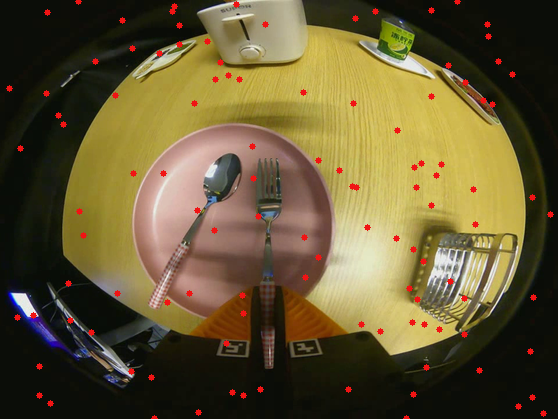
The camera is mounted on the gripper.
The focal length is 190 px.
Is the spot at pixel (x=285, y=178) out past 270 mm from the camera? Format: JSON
{"value": false}
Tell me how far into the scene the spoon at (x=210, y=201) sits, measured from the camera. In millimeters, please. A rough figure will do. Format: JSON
{"value_mm": 172}
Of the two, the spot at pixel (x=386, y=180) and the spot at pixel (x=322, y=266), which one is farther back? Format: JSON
{"value": "spot at pixel (x=386, y=180)"}
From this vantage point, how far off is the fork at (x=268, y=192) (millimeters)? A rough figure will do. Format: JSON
{"value_mm": 168}
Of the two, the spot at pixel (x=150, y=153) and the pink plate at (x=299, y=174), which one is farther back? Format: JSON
{"value": "spot at pixel (x=150, y=153)"}
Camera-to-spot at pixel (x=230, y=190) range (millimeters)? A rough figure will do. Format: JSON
{"value_mm": 172}
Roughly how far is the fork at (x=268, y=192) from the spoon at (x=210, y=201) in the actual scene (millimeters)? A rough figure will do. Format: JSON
{"value_mm": 56}
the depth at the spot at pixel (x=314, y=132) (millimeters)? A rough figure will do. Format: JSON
{"value_mm": 179}
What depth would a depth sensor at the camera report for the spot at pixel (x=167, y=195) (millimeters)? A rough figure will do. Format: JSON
{"value_mm": 178}
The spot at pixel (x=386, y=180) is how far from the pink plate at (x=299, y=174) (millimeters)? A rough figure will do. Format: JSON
{"value_mm": 87}
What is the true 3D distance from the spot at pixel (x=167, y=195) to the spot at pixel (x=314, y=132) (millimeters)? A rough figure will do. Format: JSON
{"value_mm": 171}
